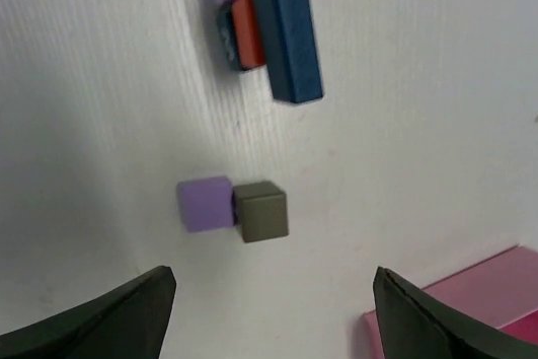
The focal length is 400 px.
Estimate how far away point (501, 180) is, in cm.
32.7
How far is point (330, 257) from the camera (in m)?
0.30
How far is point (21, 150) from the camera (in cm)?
21.1
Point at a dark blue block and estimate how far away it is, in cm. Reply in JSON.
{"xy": [282, 3], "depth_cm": 14.6}
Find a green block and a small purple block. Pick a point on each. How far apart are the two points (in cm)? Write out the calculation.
Green block: pixel (261, 201), depth ≈ 23.4 cm
Small purple block: pixel (203, 198), depth ≈ 23.7 cm
Difference in the image plane ≈ 3.5 cm
Depth difference = 23.7 − 23.4 = 0.3 cm
Distance = √(difference in the image plane² + depth difference²) = √(3.5² + 0.3²) = 3.5 cm
